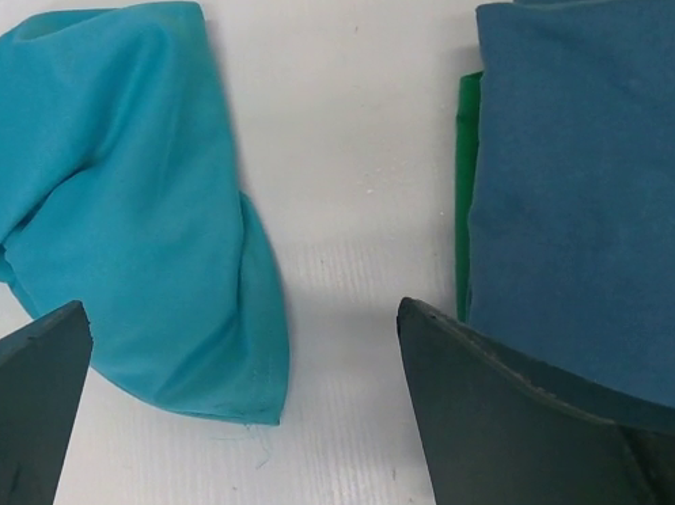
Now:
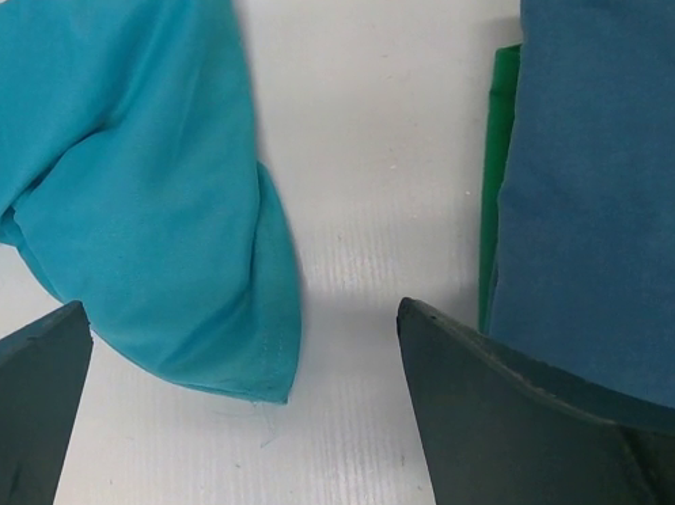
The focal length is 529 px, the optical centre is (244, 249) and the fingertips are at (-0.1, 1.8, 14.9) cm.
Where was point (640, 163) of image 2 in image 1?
[596, 183]
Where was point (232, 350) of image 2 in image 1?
[224, 376]
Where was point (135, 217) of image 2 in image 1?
[123, 252]
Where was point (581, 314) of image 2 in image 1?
[551, 327]
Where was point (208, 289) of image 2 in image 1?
[198, 318]
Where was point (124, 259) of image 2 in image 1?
[114, 293]
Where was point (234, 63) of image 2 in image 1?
[212, 98]
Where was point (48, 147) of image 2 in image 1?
[35, 186]
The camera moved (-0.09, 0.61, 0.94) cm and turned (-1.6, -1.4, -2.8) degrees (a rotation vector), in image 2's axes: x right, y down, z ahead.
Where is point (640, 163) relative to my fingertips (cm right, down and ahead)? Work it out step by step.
Same point in image 1: (596, 183)
Lens distortion: small
Corrected for the turn = (596, 183) rotated by (1.6, 1.4, 2.8) degrees = (619, 185)
Parallax in y = 185 - 163 = 22 px
Pixels from centre = 185 - 249 = -64 px
Depth = (focal length * move down - pixels from centre * move ahead) / parallax = (529 * 0.61 - (-64) * 0.94) / 22 = (322.69 - (-60.16)) / 22 = 382.85 / 22 = 17.4 cm
Right of the camera: about 13.3 cm
Down from the camera: about -2.9 cm
From the fingertips = (right, down, depth) - fingertips = (13.3, -2.9, 17.4) - (-0.1, 1.8, 14.9) = (13.4, -4.7, 2.5) cm
Between the fingers? no
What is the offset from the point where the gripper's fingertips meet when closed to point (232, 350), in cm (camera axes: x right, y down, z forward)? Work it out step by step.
Same point in image 1: (224, 376)
Lens distortion: small, but the shift is too small to rely on once the turn is undone
Depth by eye: about 24.4 cm
Right of the camera = (x - centre x) * depth / focal length = (232 - 244) * 24.4 / 529 = -0.6 cm
Down from the camera = (y - centre y) * depth / focal length = (350 - 249) * 24.4 / 529 = 4.7 cm
From the fingertips = (right, down, depth) - fingertips = (-0.6, 4.7, 24.4) - (-0.1, 1.8, 14.9) = (-0.5, 2.9, 9.5) cm
Between the fingers? no
